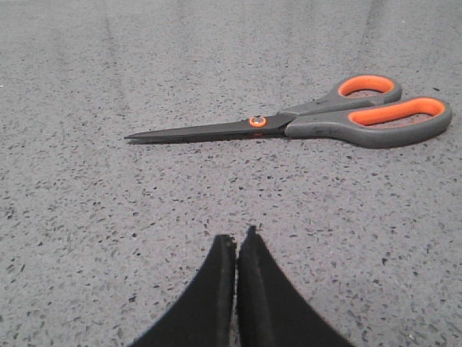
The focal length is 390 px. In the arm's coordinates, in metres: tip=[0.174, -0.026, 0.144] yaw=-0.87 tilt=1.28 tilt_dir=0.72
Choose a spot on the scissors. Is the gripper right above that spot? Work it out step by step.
Scissors: at (301, 121)
Spot straight below the gripper: (239, 336)
Offset right in the image ≈ 0.039 m
Offset up in the image ≈ 0.135 m
Image right, in the arm's axes = (cos(yaw), sin(yaw)) = (cos(-0.87), sin(-0.87)) = (0.645, -0.764)
Image up, in the arm's axes = (-sin(yaw), cos(yaw)) = (0.764, 0.645)
Move = offset right × image right + offset up × image up = 0.039 × (0.645, -0.764) + 0.135 × (0.764, 0.645) = (0.128, 0.057) m
New position = tip + move = (0.174, -0.026) + (0.128, 0.057) = (0.302, 0.031) m
Distance to move = √(0.128² + 0.057²) = 0.140 m
Lined up (within 0.02 m)? 0.140 ≥ 0.02, so no
